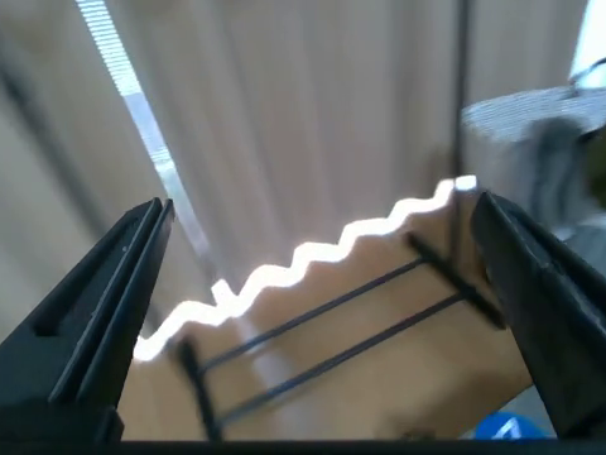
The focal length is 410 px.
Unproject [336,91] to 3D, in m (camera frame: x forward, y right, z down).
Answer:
(0.988, 0.078, -0.326)

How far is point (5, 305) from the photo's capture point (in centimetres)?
92.5

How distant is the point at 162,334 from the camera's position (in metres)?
1.136

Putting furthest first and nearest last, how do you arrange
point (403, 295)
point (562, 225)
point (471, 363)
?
point (403, 295), point (471, 363), point (562, 225)

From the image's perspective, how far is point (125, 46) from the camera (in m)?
0.753

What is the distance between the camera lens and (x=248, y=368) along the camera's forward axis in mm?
1033

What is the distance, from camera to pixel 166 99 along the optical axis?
0.834m

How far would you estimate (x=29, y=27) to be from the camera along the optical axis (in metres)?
0.679

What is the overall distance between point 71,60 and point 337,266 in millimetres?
838

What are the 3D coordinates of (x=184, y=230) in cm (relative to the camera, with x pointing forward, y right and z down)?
(102.2, -29.7, 0.7)

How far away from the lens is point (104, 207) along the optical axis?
0.893 metres

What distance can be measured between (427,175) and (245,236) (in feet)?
1.914

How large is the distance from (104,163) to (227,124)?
0.276 m

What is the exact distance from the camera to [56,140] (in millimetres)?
783

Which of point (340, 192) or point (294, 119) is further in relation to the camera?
point (340, 192)

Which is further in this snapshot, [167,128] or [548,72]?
[548,72]

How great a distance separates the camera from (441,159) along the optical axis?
124.7 centimetres

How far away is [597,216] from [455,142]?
532 mm

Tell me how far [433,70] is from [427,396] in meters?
0.795

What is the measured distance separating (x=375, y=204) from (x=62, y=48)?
0.866 meters

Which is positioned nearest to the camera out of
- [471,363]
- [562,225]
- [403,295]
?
[562,225]

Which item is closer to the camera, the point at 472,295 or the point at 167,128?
the point at 167,128

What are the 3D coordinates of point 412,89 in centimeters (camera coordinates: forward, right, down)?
(107.2, 28.0, -35.8)
